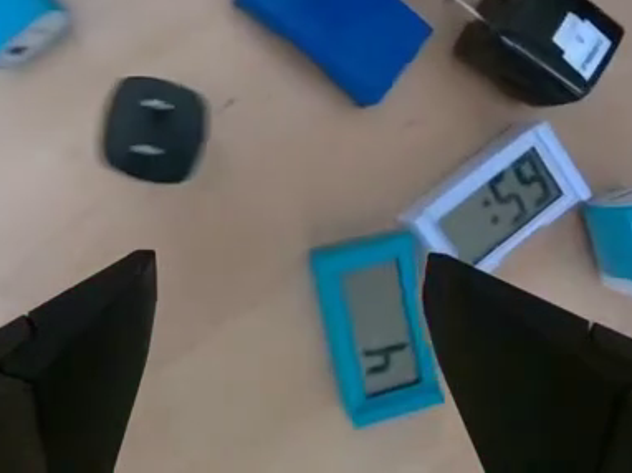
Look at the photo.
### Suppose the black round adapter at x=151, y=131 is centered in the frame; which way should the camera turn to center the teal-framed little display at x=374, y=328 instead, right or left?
Right

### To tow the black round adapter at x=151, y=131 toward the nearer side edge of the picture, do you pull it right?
No

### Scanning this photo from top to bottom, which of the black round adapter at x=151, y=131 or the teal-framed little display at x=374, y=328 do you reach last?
The teal-framed little display

